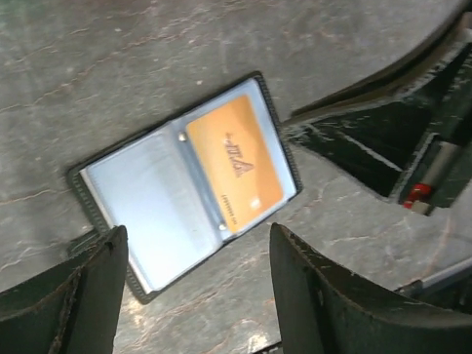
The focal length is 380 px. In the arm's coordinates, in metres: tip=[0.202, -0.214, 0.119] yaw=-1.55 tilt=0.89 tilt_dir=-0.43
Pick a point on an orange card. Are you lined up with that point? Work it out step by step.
Orange card: at (226, 137)
Going straight down, the gripper lands at: (120, 206)
Gap right in the picture ~ 0.074 m
Gap up in the picture ~ 0.043 m
Picture right, in the arm's axes = (cos(yaw), sin(yaw)) = (cos(-1.55), sin(-1.55)) = (0.021, -1.000)
Picture up, in the arm's axes = (-sin(yaw), cos(yaw)) = (1.000, 0.021)
Move = gap right * picture right + gap up * picture up = 0.074 * (0.021, -1.000) + 0.043 * (1.000, 0.021) = (0.045, -0.073) m
Target = tip + move = (0.202, -0.214) + (0.045, -0.073) = (0.247, -0.287) m
Length of the move = sqrt(0.045**2 + (-0.073)**2) = 0.086 m
Lined up (within 0.02 m)? 0.086 >= 0.02, so no
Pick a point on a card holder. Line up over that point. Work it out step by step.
Card holder: at (191, 181)
Going straight down, the gripper lands at: (120, 206)
Gap right in the picture ~ 0.048 m
Gap up in the picture ~ 0.013 m
Picture right, in the arm's axes = (cos(yaw), sin(yaw)) = (cos(-1.55), sin(-1.55)) = (0.021, -1.000)
Picture up, in the arm's axes = (-sin(yaw), cos(yaw)) = (1.000, 0.021)
Move = gap right * picture right + gap up * picture up = 0.048 * (0.021, -1.000) + 0.013 * (1.000, 0.021) = (0.014, -0.048) m
Target = tip + move = (0.202, -0.214) + (0.014, -0.048) = (0.216, -0.262) m
Length of the move = sqrt(0.014**2 + (-0.048)**2) = 0.050 m
Lined up before the move (within 0.02 m)? 0.050 >= 0.02, so no
